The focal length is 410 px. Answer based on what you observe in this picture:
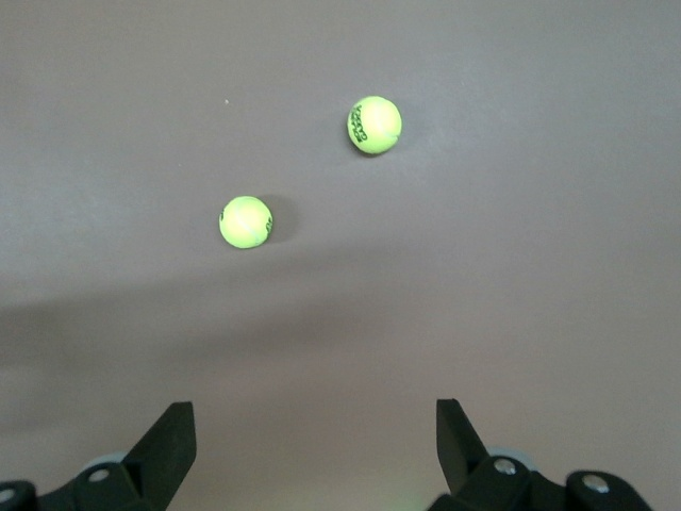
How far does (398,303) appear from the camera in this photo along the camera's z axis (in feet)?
1.942

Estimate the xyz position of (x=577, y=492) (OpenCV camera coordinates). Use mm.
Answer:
(54, 54, 93)

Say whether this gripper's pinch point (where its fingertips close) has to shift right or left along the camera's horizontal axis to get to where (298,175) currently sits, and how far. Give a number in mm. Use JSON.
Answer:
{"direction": "left", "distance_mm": 50}

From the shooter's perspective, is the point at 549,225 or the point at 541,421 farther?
the point at 541,421

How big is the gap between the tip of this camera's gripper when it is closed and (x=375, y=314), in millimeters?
436

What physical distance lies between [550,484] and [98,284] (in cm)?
63.9

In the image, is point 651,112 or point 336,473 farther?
point 336,473

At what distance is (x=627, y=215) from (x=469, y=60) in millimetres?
305

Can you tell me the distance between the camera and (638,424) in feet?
2.021

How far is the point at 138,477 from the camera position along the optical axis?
11.3 centimetres

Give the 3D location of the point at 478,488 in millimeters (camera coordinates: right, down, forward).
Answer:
(32, 55, 97)

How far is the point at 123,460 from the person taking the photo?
113mm

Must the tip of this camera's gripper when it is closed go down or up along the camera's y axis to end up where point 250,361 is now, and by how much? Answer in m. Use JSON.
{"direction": "down", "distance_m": 0.095}

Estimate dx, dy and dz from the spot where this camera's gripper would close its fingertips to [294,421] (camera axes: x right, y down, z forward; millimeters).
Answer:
(-64, 189, 460)

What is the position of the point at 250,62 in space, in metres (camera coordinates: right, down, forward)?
(-0.123, -0.258, 0.542)

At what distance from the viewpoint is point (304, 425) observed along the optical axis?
62.5 centimetres

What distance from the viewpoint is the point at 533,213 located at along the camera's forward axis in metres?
0.568

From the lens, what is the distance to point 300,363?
60.9 centimetres

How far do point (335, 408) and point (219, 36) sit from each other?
546 millimetres

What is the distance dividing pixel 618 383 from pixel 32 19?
37.84 inches

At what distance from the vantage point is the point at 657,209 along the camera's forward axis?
1.848 ft

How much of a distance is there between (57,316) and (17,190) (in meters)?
0.189

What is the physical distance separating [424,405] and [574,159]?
0.409 metres

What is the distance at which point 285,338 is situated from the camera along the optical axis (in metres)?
0.603

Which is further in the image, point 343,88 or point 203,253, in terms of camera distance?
point 203,253
